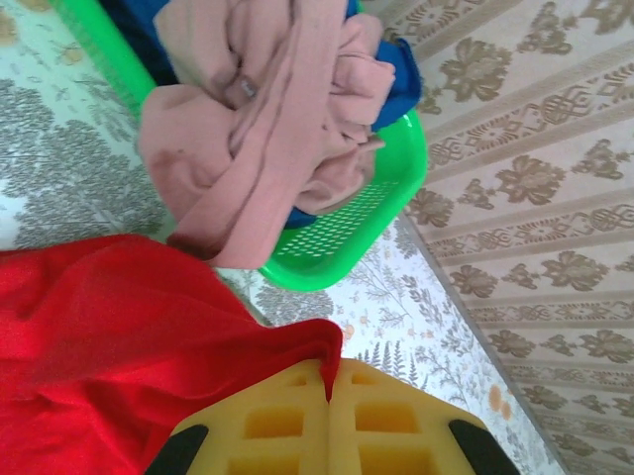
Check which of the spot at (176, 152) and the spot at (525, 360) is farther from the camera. spot at (525, 360)
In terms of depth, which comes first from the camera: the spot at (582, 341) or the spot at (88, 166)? spot at (88, 166)
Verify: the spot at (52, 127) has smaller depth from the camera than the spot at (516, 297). yep
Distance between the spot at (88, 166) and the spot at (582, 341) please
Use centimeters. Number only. 64.3
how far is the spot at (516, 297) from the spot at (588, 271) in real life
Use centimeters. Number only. 10.9
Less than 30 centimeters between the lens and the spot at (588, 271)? nope
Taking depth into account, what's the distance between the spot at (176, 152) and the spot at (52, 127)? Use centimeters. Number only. 13.5
